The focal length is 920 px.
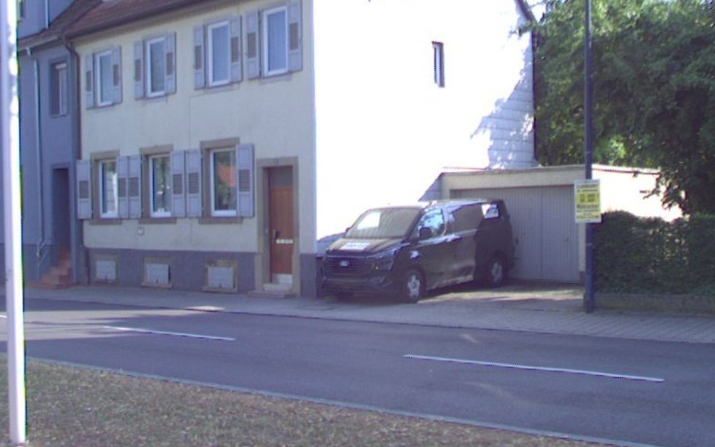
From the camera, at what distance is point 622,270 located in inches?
612

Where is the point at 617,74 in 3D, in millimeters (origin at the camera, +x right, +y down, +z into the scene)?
(4079, -2288, 14913)

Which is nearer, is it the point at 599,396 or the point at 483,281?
the point at 599,396

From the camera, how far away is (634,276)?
50.6ft

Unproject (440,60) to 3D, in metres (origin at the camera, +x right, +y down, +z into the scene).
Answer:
(2.02, -3.91, 22.95)

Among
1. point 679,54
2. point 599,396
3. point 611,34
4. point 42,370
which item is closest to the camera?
point 599,396

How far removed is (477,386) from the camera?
8.77m

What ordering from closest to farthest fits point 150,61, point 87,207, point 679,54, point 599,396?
point 599,396
point 679,54
point 150,61
point 87,207

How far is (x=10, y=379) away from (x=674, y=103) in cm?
1068

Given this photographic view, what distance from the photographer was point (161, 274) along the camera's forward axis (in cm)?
2323

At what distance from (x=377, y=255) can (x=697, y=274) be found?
5.80m

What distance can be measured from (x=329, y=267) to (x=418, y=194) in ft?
15.3

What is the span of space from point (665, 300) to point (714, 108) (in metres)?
3.11

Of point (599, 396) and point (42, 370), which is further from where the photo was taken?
point (42, 370)

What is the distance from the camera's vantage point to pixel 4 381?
27.5ft

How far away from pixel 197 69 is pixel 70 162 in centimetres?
601

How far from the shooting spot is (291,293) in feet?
65.9

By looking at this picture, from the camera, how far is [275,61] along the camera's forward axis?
2071 cm

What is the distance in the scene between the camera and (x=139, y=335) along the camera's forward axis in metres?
14.2

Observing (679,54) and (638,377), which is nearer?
(638,377)

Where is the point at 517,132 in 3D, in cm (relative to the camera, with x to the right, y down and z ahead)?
(433, -240, 2552)

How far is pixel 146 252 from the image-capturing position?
2361 cm

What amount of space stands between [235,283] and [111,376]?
42.1ft
